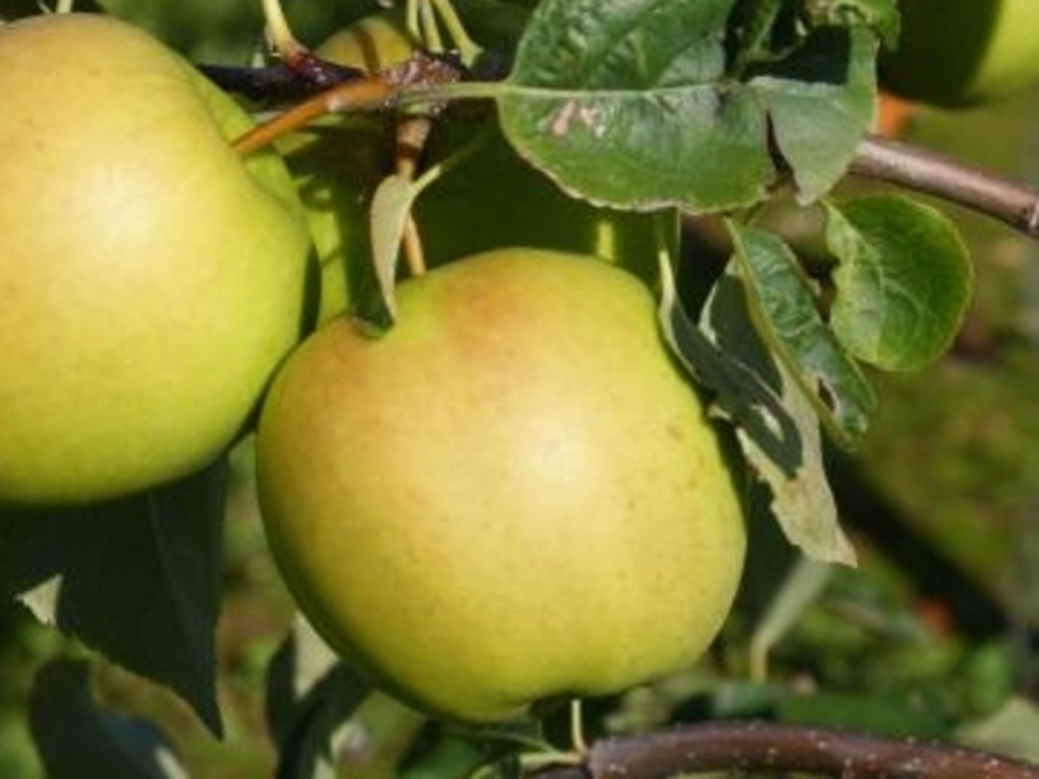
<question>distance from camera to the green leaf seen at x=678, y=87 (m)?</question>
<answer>0.557 metres.</answer>
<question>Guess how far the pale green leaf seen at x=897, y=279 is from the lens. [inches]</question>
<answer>22.4 inches.</answer>
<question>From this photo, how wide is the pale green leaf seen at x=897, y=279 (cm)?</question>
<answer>2.1 centimetres.</answer>
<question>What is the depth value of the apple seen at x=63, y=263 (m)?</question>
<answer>0.547 metres.</answer>
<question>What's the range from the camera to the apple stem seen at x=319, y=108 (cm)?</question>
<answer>56.4 centimetres.</answer>
